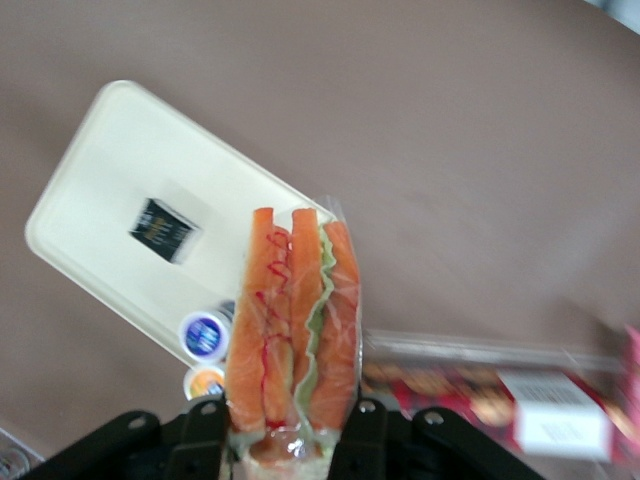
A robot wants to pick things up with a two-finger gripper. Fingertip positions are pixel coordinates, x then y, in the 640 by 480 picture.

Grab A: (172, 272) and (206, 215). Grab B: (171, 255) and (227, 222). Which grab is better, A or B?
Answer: A

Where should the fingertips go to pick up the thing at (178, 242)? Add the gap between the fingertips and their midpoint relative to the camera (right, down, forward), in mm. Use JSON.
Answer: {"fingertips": [[154, 194], [204, 235]], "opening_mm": 87, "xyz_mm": [-188, -33, 497]}

